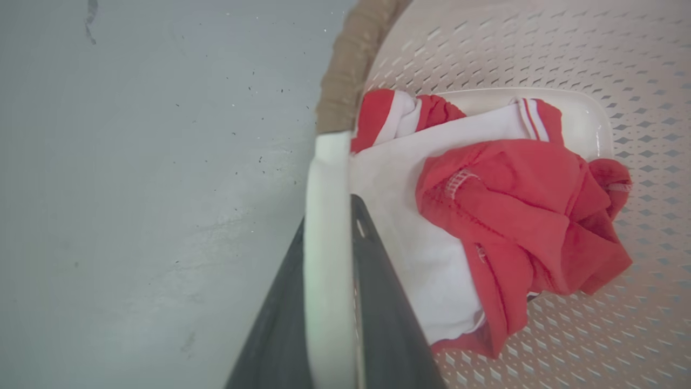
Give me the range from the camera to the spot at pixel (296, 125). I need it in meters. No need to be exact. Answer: 0.25 meters
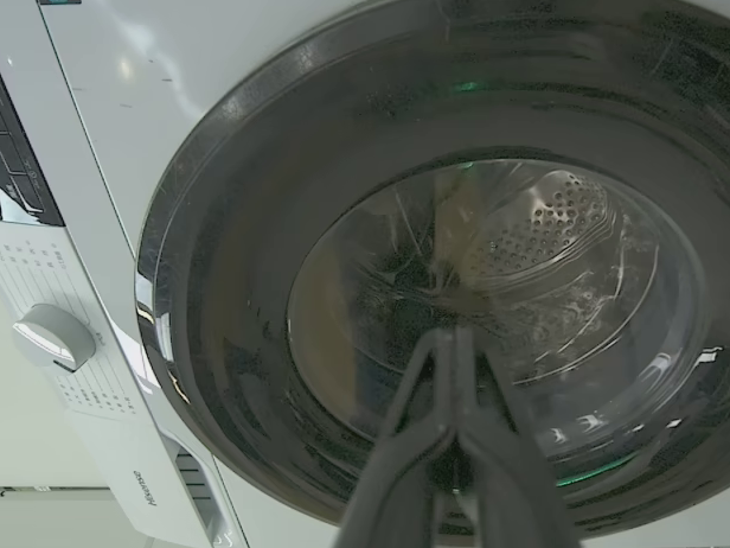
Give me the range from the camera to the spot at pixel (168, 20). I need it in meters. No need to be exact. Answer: 0.34 meters
